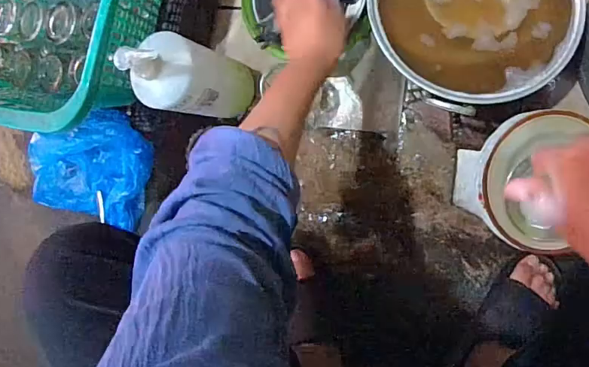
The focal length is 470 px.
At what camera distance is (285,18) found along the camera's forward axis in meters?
0.540

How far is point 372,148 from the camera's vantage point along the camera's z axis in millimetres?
779

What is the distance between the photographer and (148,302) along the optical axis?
0.879ft

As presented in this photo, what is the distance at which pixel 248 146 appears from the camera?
400 millimetres

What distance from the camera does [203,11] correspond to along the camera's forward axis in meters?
0.786

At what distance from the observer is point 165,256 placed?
317 millimetres

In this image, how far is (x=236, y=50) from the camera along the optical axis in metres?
0.823

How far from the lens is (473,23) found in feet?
1.837

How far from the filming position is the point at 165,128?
0.835 m
